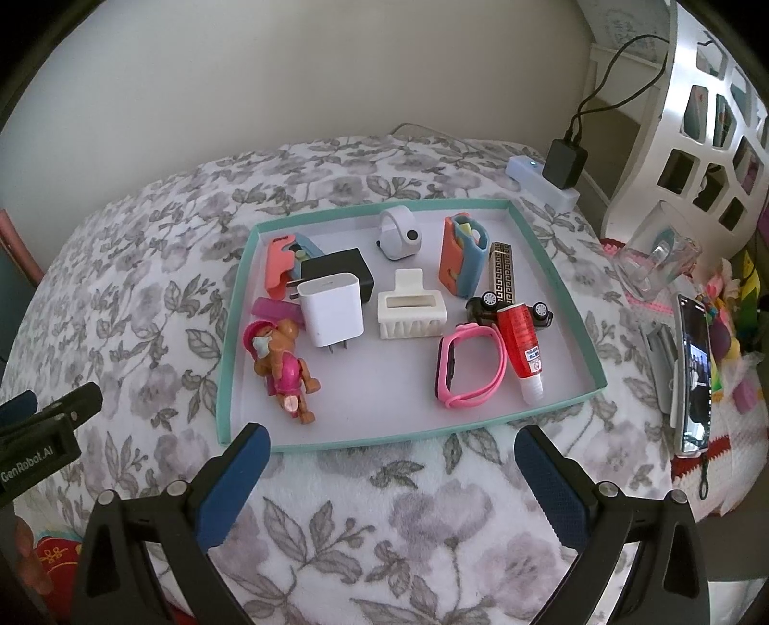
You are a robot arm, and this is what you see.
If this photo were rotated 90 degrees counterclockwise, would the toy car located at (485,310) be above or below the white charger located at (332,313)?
above
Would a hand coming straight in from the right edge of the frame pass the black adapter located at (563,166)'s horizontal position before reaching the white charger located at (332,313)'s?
yes
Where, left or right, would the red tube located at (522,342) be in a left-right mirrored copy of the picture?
left
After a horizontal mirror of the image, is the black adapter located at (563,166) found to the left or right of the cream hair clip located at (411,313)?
left
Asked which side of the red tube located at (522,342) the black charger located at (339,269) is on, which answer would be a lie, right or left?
right
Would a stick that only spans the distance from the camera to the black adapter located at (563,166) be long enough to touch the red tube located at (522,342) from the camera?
yes
